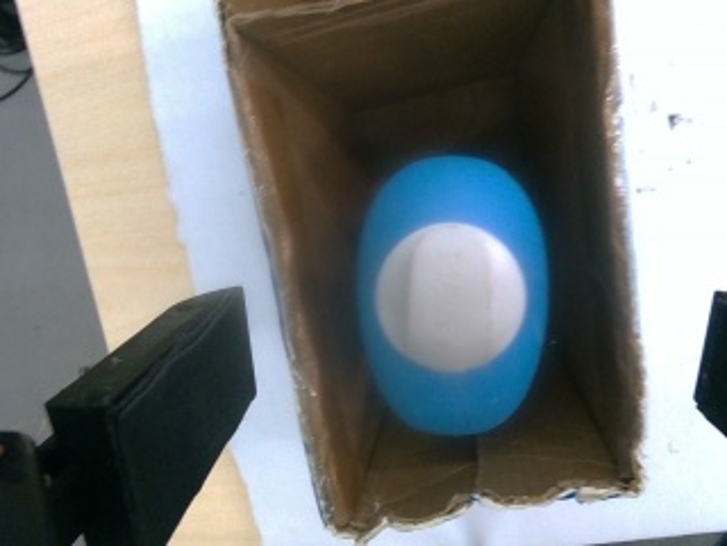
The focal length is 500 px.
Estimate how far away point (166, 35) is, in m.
0.305
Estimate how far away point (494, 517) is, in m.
0.323
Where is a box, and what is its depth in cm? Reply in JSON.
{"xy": [441, 73], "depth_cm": 23.7}
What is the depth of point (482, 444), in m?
0.178
